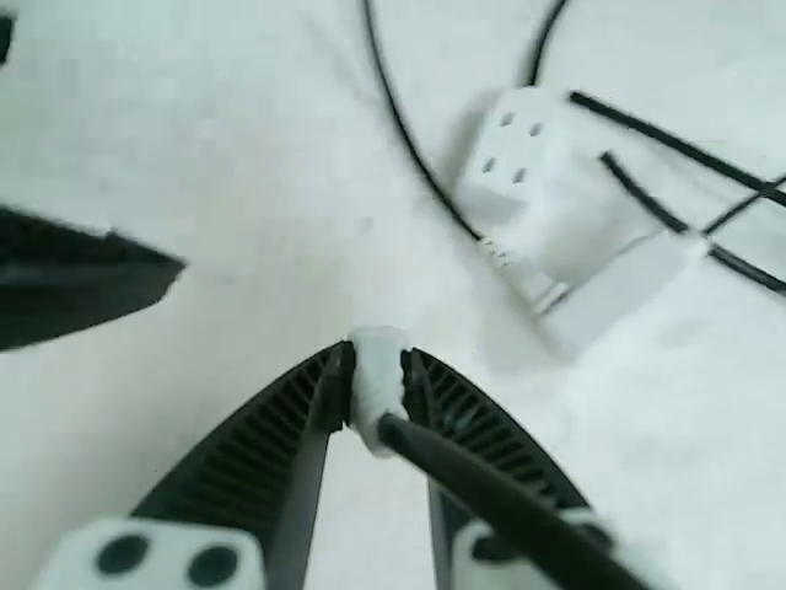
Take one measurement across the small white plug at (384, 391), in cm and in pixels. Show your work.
True size ≈ 1.2 cm
Opposite edges: (351, 392), (404, 391)
Size in the image = √((404 - 351)² + (392 - 391)²) = 53 px
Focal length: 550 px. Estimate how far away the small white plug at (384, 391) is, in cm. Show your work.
Distance from the camera = focal length · true size / size in the image = 550 · 1.2 / 53 = 12.5 cm
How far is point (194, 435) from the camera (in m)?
0.19
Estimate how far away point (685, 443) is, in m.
0.20
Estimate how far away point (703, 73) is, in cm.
24.5
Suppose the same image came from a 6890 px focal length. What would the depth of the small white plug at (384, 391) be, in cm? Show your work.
Distance from the camera = focal length · true size / size in the image = 6890 · 1.2 / 53 = 156.0 cm
